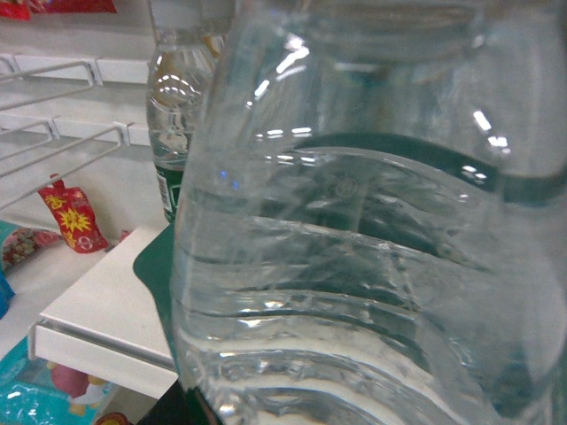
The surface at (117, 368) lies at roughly 27.6 cm from the camera.
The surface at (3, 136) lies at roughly 68.4 cm from the camera.
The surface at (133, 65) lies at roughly 49.5 cm from the camera.
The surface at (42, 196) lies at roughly 67.3 cm from the camera.
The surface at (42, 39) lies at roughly 53.7 cm from the camera.
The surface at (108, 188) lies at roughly 68.7 cm from the camera.
